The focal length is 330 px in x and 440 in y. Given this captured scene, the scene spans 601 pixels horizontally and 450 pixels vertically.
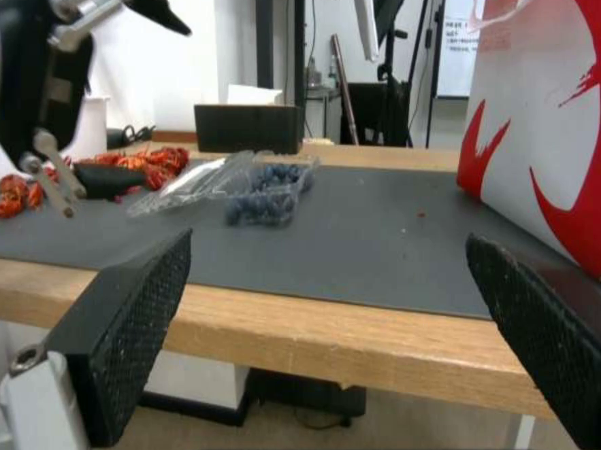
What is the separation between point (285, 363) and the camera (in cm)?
21.8

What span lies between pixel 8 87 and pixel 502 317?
293mm

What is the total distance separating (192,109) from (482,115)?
2.277 feet

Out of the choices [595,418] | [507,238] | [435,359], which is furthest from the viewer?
[507,238]

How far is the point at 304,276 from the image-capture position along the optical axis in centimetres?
27.5

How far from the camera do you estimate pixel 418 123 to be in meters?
2.600

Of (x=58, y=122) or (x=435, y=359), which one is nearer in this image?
(x=435, y=359)

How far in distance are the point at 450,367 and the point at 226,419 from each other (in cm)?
111.3

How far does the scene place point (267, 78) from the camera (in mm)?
983

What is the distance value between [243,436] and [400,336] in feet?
3.483

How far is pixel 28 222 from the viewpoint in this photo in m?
0.372

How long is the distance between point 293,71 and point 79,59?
117.6 cm

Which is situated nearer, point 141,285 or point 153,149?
point 141,285

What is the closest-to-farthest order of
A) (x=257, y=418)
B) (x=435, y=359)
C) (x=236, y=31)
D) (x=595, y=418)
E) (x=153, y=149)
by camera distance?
(x=595, y=418) → (x=435, y=359) → (x=153, y=149) → (x=236, y=31) → (x=257, y=418)

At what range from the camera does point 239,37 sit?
0.968 metres

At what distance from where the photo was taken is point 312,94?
181.0cm

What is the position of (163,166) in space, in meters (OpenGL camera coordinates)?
(-0.222, 0.071, -0.533)

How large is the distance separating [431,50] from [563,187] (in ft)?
7.997

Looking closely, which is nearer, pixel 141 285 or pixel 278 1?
pixel 141 285

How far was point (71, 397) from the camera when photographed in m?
0.065

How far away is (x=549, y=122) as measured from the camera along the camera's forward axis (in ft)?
0.968

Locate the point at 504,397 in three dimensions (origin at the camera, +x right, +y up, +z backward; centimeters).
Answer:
(11.7, -7.5, -18.9)

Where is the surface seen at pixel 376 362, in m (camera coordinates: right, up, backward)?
(0.047, -0.064, -0.204)
